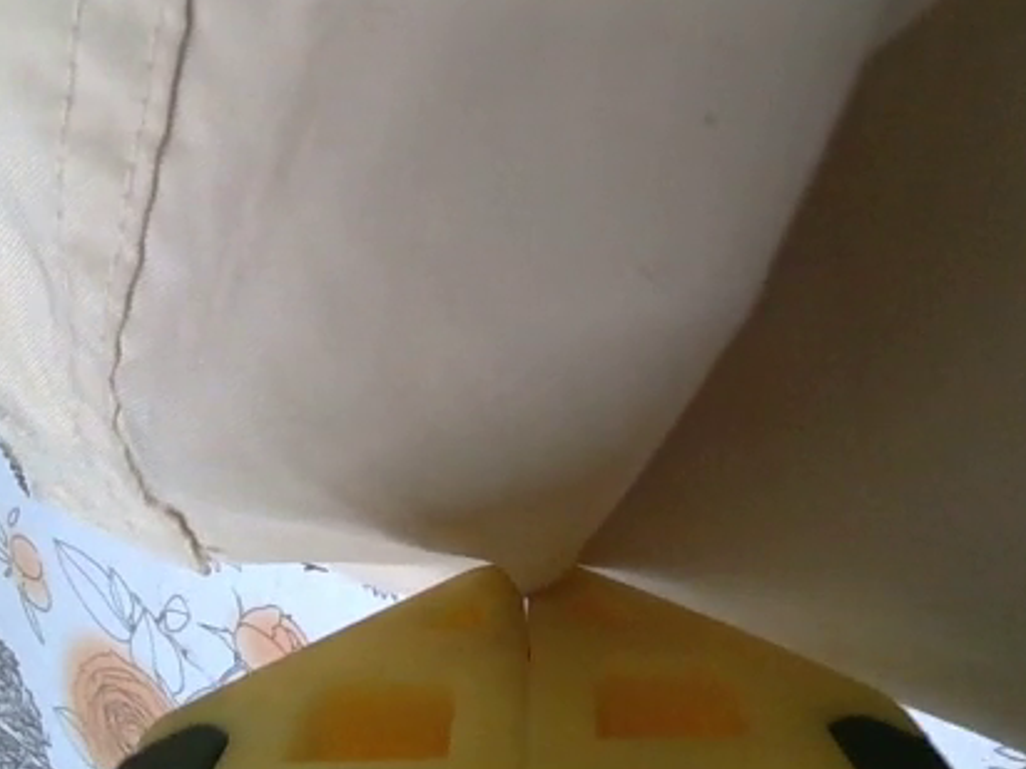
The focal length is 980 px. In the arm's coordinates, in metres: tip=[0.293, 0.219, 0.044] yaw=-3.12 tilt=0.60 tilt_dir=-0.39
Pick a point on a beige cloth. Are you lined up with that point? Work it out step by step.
Beige cloth: pixel (531, 120)
Spot straight below the gripper: (618, 524)
Error right in the image ≈ 0.007 m, ignoring height (the point only appears left of the landing spot because of the viewpoint)
Error up in the image ≈ 0.048 m
Image right, in the arm's axes = (cos(yaw), sin(yaw)) = (cos(-3.12), sin(-3.12)) = (-1.000, -0.022)
Image up, in the arm's axes = (-sin(yaw), cos(yaw)) = (0.022, -1.000)
Move = error right · image right + error up · image up = 0.007 · (-1.000, -0.022) + 0.048 · (0.022, -1.000) = (-0.006, -0.048) m
Target = tip + move = (0.293, 0.219) + (-0.006, -0.048) = (0.287, 0.171) m
Distance to move = √((-0.006)² + (-0.048)²) = 0.048 m
Lined up (within 0.02 m)? 0.048 ≥ 0.02, so no
